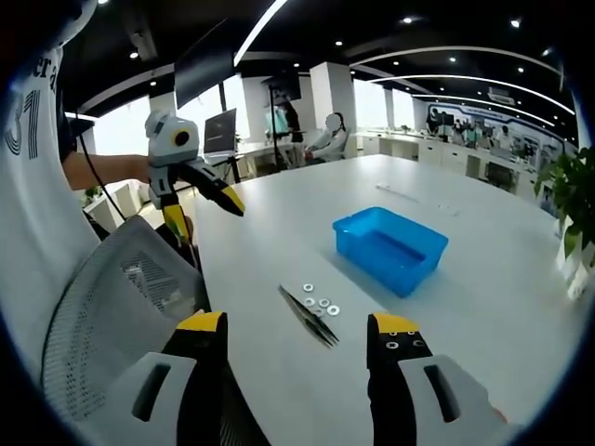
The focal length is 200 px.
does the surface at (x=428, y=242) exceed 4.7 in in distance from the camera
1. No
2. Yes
2
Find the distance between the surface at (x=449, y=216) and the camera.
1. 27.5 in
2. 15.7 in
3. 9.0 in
2
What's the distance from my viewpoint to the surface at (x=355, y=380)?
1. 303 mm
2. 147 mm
2
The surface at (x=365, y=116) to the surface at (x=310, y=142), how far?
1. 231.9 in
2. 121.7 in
2
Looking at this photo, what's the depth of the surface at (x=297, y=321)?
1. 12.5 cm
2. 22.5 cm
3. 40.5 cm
2
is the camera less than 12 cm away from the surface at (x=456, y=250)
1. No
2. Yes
1
